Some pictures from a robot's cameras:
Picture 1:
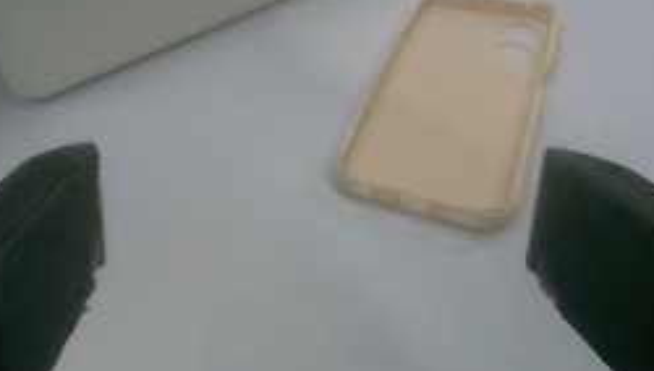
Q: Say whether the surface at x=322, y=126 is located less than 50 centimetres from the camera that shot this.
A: Yes
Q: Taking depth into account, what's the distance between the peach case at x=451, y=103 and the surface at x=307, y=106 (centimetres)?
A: 7.4 centimetres
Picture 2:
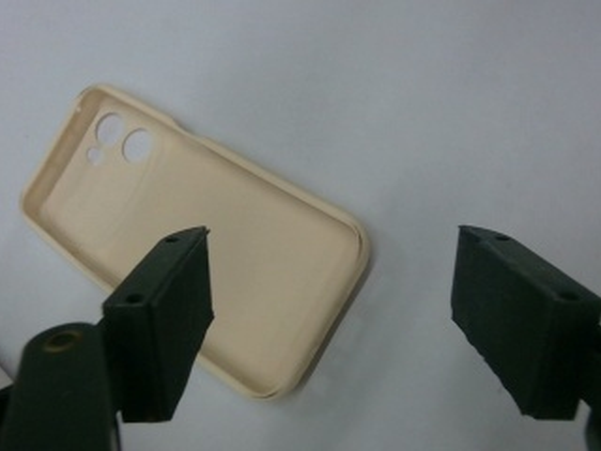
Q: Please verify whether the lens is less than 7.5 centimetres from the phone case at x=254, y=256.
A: No
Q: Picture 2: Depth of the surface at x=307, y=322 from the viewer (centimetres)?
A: 16.6 centimetres
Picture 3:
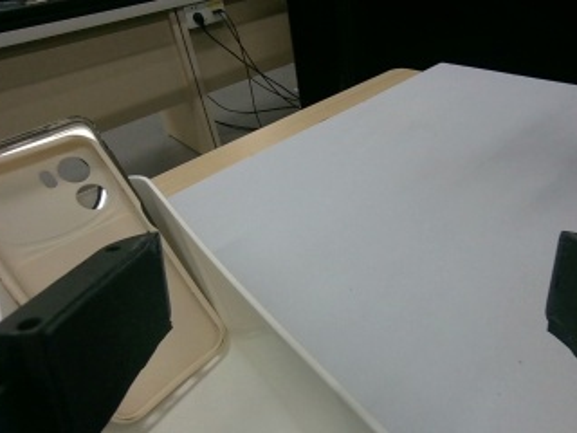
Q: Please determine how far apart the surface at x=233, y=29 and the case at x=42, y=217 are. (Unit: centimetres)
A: 157.5 centimetres
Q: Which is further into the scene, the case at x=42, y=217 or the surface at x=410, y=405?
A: The case at x=42, y=217
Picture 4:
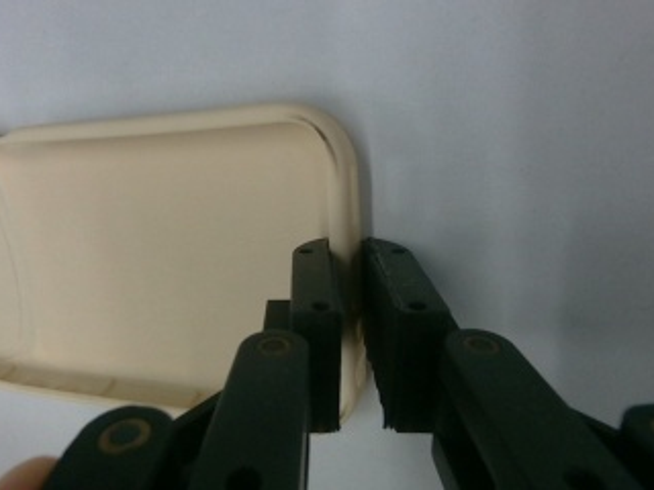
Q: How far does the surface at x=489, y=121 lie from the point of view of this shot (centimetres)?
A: 9.4 centimetres
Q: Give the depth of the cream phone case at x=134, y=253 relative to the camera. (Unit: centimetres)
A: 11.8 centimetres
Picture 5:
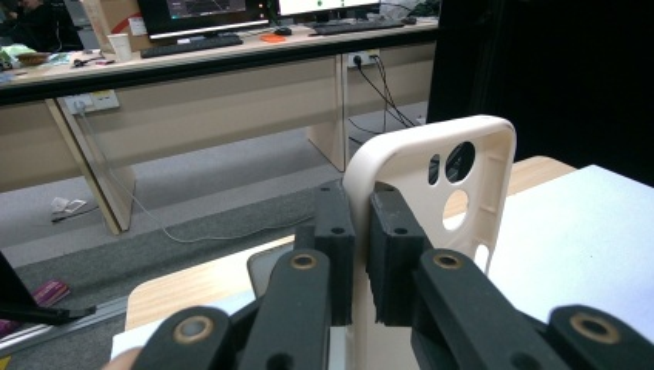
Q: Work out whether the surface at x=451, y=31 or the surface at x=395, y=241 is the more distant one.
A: The surface at x=451, y=31
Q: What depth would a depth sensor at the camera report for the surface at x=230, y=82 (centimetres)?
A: 149.2 centimetres
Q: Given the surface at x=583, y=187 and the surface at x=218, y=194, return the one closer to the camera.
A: The surface at x=583, y=187
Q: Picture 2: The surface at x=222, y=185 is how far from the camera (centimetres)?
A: 18.8 centimetres
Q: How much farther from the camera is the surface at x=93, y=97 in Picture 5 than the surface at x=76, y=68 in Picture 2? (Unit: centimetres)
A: 106.5 centimetres
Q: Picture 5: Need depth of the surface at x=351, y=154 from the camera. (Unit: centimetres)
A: 206.0 centimetres
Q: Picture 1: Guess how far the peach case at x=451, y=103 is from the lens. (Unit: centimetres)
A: 30.0 centimetres
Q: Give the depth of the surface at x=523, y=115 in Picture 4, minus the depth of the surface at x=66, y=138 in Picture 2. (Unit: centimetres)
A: -12.5 centimetres
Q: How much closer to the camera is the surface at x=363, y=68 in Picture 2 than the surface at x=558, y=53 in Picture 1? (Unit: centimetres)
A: 14.5 centimetres
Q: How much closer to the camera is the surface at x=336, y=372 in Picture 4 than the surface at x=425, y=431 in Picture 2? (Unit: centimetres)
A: 7.5 centimetres
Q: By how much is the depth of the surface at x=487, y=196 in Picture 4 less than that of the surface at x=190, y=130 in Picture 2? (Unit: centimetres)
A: 10.1 centimetres
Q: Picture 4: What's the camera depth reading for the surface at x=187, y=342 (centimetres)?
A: 12.3 centimetres
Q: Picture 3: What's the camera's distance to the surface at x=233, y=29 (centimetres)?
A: 162.6 centimetres
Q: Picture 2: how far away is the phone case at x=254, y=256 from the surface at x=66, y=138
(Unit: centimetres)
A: 12.8 centimetres
